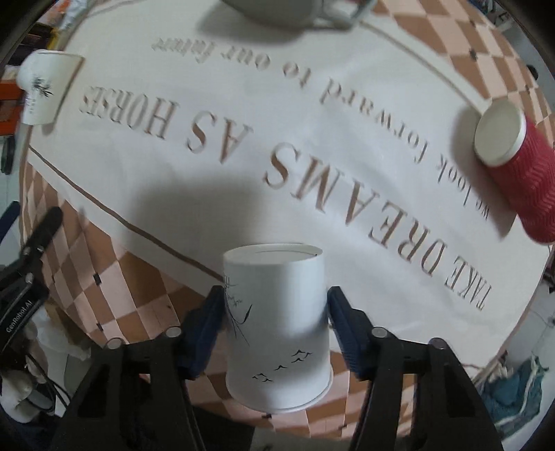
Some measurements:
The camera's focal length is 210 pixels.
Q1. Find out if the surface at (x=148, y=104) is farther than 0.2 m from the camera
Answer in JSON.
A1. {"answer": false}

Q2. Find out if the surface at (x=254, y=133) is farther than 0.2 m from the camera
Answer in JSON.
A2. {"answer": false}

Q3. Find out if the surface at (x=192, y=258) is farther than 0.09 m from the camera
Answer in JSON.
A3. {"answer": true}

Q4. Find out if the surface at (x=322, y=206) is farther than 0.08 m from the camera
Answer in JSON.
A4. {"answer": true}

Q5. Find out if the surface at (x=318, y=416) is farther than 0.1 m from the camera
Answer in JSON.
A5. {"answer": true}

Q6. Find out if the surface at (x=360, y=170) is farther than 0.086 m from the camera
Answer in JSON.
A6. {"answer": true}

